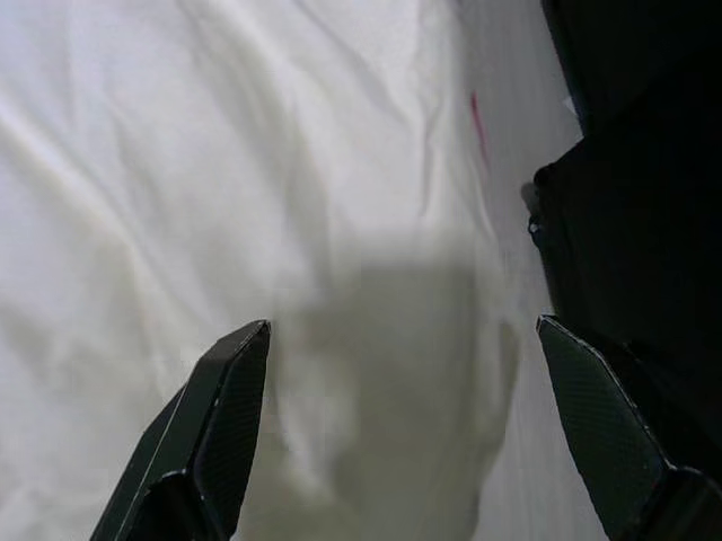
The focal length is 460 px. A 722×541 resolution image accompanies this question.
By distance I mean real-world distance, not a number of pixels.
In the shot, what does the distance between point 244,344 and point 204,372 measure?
0.041ft

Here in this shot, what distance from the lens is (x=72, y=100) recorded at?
123 mm

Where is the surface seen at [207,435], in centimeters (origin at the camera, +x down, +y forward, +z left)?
(2.8, 7.4, 2.5)

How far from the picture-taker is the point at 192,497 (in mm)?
69

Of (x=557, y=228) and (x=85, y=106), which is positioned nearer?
(x=85, y=106)

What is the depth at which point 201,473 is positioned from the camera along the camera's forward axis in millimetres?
71

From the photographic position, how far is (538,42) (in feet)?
2.73

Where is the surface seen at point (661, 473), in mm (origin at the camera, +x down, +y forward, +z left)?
(30, 65, -43)

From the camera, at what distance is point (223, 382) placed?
81mm

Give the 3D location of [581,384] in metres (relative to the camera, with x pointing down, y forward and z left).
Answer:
(0.024, 0.091, -0.044)

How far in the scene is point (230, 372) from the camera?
0.274 feet

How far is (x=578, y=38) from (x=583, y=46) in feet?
0.08

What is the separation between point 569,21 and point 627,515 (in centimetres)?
89.5

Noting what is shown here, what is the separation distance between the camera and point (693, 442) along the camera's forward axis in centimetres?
6.8

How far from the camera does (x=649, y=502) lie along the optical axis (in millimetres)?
68

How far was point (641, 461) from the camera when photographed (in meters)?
0.07

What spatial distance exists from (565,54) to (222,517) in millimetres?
913

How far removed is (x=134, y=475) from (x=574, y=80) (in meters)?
0.89

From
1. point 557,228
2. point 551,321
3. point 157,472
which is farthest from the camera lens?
point 557,228

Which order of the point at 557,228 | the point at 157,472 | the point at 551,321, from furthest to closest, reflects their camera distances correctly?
the point at 557,228
the point at 551,321
the point at 157,472

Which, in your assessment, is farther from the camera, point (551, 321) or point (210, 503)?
point (551, 321)
